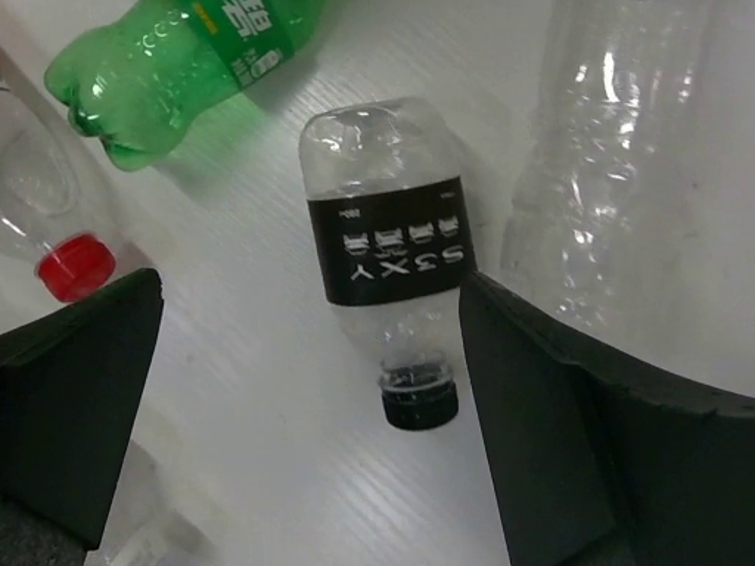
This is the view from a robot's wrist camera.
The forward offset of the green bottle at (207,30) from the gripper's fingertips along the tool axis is 126 mm.
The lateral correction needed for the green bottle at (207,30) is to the left.
